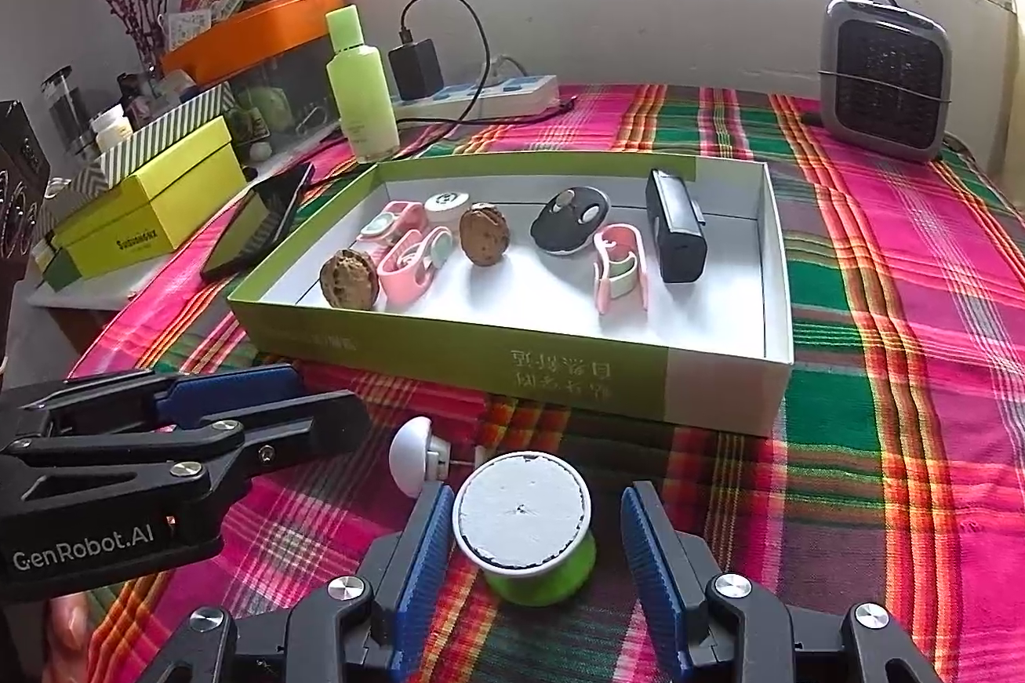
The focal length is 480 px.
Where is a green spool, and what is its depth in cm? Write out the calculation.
Pixel: (521, 514)
Edges: (456, 538), (589, 522)
Span in pixels = sqrt((589 - 456)**2 + (538 - 522)**2) = 134 px
Actual span ~ 3.2 cm
Distance = focal length * actual span / span in pixels = 480 * 3.2 / 134 = 11.5 cm
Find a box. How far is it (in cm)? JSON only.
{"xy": [708, 359], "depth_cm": 13.2}
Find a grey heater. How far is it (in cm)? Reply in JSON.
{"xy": [887, 58], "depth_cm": 23.7}
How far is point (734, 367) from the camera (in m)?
0.131
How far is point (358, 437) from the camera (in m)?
0.140
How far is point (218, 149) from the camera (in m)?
0.416
